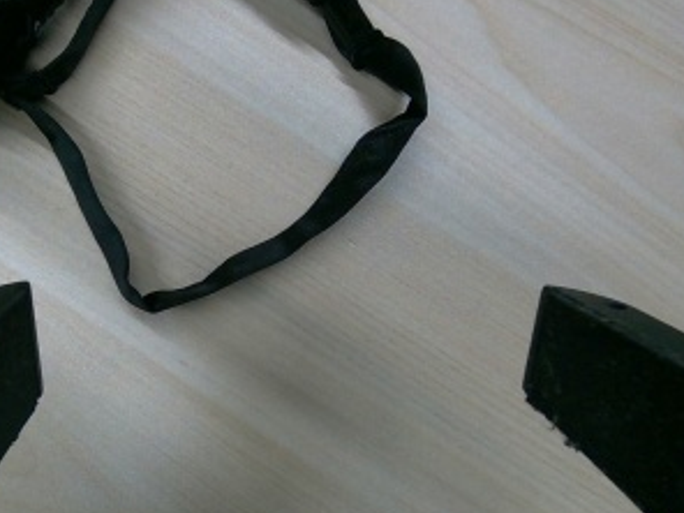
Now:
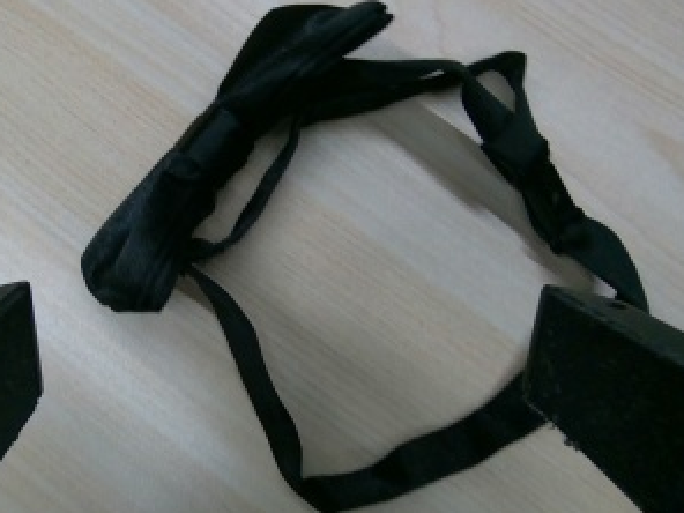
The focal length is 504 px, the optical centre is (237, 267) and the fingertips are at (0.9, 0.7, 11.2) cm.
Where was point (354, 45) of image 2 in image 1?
out of view
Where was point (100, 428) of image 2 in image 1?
out of view
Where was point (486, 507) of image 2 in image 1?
[308, 308]
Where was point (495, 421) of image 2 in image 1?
[306, 222]
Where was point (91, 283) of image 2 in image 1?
out of view
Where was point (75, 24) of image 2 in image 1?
out of view
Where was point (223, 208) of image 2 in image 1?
[48, 44]
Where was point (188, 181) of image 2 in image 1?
out of view
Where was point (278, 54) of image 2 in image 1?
out of view
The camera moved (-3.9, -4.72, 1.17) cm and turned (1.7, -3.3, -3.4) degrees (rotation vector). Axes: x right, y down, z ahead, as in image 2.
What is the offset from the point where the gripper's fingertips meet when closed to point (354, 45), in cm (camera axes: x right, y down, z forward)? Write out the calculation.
Same point in image 1: out of view, so can't triangulate
Depth ~ 12.7 cm
Right of the camera = (x - centre x) * depth / focal length = (354 - 237) * 12.7 / 504 = 2.9 cm
Down from the camera = (y - centre y) * depth / focal length = (45 - 267) * 12.7 / 504 = -5.6 cm
From the fingertips = (right, down, depth) - fingertips = (2.9, -5.6, 12.7) - (0.9, 0.7, 11.2) = (2.0, -6.3, 1.5) cm
Would the fingertips close on that exact spot? no
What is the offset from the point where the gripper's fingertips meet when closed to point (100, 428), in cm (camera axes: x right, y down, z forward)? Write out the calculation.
Same point in image 1: out of view, so can't triangulate
Depth ~ 14.6 cm
Right of the camera = (x - centre x) * depth / focal length = (100 - 237) * 14.6 / 504 = -4.0 cm
Down from the camera = (y - centre y) * depth / focal length = (428 - 267) * 14.6 / 504 = 4.7 cm
From the fingertips = (right, down, depth) - fingertips = (-4.0, 4.7, 14.6) - (0.9, 0.7, 11.2) = (-4.9, 4.0, 3.4) cm
Would the fingertips close on that exact spot? no
